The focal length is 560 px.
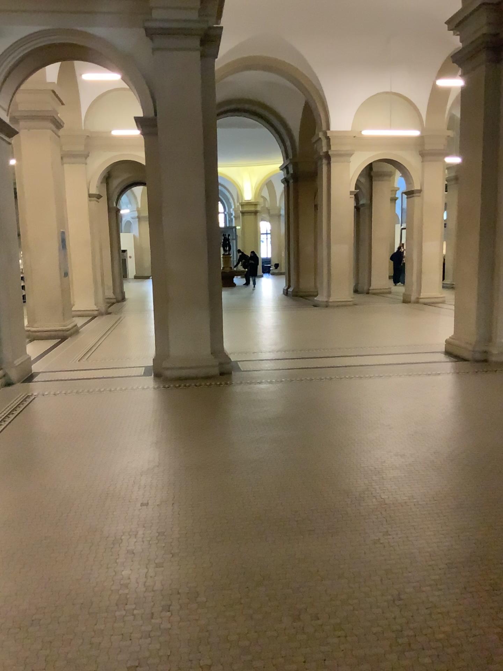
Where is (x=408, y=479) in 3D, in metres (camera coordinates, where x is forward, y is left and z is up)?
(3.69, -1.05, -1.01)

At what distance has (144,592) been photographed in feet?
8.34

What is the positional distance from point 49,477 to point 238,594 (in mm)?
1910

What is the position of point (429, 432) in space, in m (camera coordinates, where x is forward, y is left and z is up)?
(4.55, -1.47, -0.85)

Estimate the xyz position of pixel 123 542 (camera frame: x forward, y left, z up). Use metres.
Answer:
(2.98, 0.68, -1.15)

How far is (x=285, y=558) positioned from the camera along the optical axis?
2801 millimetres

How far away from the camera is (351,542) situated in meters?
2.93

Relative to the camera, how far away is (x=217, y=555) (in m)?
2.84

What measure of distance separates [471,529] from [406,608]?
840mm

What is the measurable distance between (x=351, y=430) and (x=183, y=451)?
4.67ft

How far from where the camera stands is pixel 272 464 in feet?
13.2

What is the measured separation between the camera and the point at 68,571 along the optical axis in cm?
272

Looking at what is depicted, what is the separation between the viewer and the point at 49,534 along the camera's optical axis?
309cm

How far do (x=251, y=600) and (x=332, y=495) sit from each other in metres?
1.16

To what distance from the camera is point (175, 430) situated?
4.77 meters

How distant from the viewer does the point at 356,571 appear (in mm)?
2672
